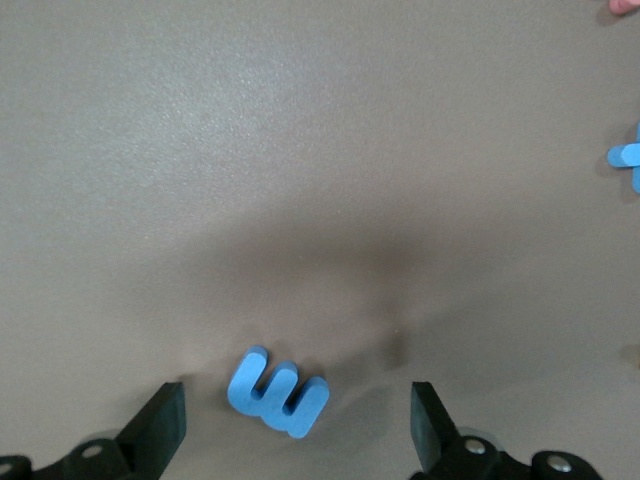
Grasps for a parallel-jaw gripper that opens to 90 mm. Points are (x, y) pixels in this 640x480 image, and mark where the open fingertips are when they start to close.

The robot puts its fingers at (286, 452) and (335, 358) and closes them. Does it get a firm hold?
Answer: Yes

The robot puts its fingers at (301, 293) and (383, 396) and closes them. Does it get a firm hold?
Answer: No

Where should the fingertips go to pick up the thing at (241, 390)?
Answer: [[235, 310], [309, 467]]

